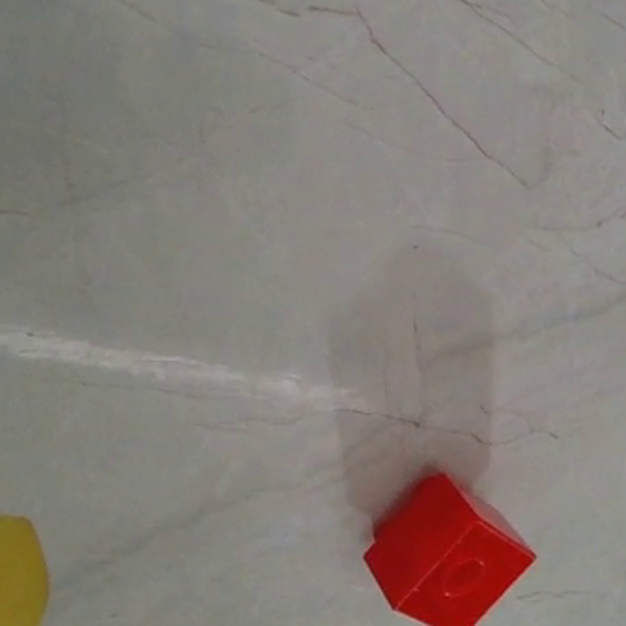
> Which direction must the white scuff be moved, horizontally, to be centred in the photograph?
Right.
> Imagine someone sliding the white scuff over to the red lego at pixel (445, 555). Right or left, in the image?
Right.
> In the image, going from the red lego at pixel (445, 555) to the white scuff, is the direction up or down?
Up.
